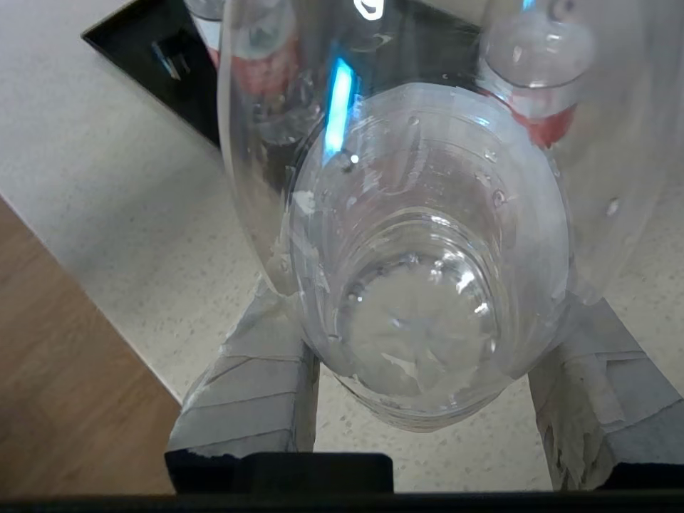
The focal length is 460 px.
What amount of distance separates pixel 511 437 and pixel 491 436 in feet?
0.034

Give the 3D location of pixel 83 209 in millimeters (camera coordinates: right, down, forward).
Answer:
(-199, -36, 370)

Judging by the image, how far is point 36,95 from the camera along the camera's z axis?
40.9 cm

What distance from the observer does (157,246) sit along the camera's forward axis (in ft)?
1.138

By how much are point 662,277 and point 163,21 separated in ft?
1.543

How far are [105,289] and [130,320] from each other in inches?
1.28

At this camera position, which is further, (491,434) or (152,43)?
(152,43)

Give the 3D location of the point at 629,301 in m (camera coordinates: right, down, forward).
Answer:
(0.175, 0.028, 0.263)

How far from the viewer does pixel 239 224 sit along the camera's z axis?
1.135 ft

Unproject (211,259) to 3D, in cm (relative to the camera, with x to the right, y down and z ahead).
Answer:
(-9.2, 0.2, 33.5)

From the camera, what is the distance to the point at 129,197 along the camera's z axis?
368 mm

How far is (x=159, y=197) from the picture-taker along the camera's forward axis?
0.365 metres

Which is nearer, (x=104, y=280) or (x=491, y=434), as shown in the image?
(x=491, y=434)

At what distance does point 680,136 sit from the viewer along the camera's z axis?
30.9 centimetres

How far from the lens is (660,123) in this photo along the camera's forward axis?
0.318m

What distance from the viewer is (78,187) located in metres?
0.376

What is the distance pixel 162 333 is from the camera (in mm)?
322

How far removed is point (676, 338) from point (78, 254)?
410 millimetres

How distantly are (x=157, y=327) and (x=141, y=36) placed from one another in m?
0.286
